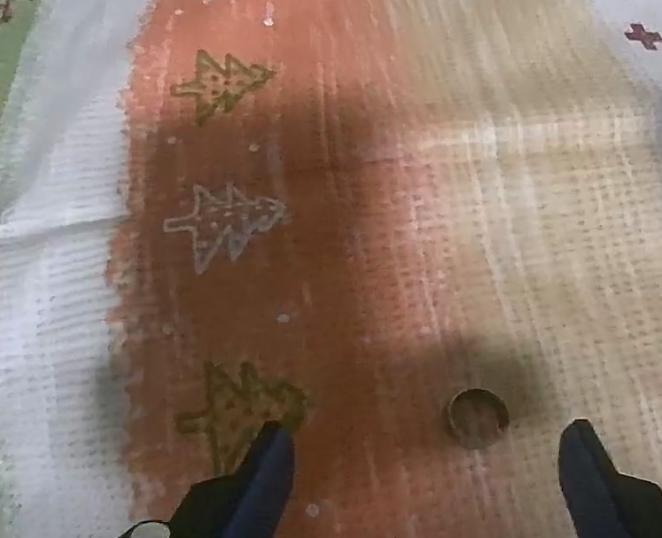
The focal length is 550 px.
Is the point at (35, 269) at a shallower depth than the point at (399, 449)? (yes/no)
=> no
In the actual world, the point at (35, 269) is how far from the point at (256, 110)? I need it in m.
=> 0.105 m
What's the 3D distance the point at (234, 339) to the point at (513, 418)? I need it in m.
=> 0.092 m
What's the as-the-crow-flies distance from the point at (40, 12) to the point at (244, 381)? I need it in m.
=> 0.238 m
What's the z-distance of the point at (234, 339) from the camera? I need it in m.
=> 0.173 m
i need the depth for the point at (256, 110)
I need it in m.
=> 0.205 m
